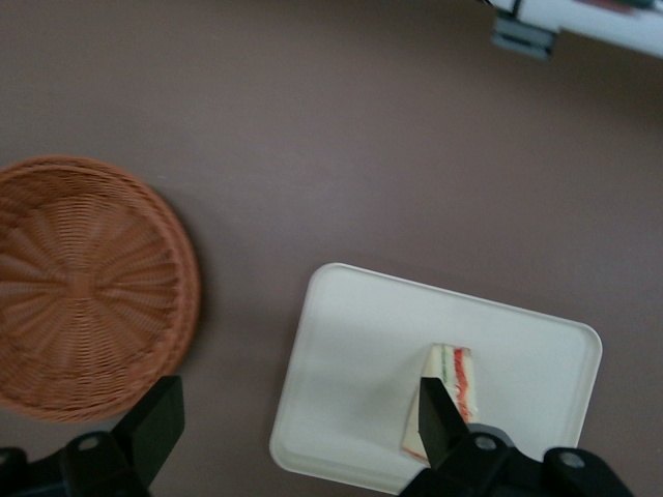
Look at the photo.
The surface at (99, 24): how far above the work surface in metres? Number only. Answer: 0.000
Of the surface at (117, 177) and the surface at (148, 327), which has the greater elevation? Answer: surface at (117, 177)
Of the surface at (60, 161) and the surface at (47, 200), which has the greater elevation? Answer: surface at (60, 161)
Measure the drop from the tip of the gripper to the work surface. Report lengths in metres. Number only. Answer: 0.335
